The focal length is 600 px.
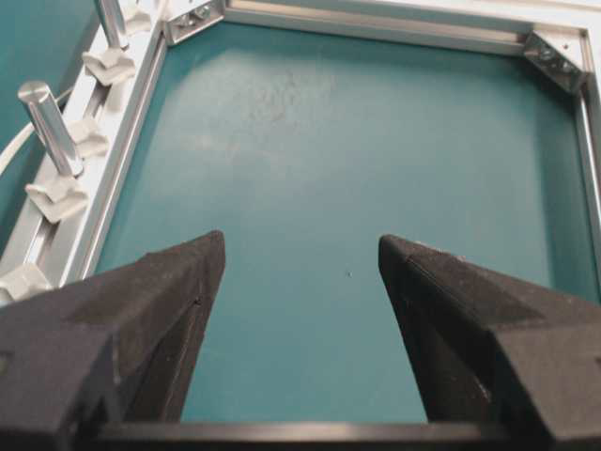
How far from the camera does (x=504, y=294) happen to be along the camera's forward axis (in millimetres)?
104

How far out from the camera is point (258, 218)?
0.305m

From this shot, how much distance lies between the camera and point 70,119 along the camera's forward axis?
0.961ft

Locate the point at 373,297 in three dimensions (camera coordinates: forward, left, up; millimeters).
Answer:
(286, -40, -36)

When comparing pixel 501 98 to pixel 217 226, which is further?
pixel 501 98

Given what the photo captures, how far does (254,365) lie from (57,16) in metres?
0.253

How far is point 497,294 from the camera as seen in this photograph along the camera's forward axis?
0.105m

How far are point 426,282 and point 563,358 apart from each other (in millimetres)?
44

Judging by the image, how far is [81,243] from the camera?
0.864 feet

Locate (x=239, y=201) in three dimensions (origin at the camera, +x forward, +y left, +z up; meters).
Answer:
(0.309, 0.026, 0.011)

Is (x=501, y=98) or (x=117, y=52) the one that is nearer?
(x=117, y=52)

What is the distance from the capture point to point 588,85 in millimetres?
335

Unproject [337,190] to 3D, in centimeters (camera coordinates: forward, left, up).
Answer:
(31.5, -2.5, 1.7)

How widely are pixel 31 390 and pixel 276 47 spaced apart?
0.316 m

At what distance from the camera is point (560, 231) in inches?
12.14

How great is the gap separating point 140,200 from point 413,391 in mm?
163

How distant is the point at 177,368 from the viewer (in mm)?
126

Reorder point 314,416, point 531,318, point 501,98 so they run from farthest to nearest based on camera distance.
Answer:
point 501,98
point 314,416
point 531,318

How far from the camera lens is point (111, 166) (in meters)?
0.289

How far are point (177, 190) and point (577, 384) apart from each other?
0.846 feet

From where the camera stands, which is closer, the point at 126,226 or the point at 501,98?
the point at 126,226

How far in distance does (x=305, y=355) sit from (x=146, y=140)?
5.75 inches

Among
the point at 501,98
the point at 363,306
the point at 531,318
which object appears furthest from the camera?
the point at 501,98
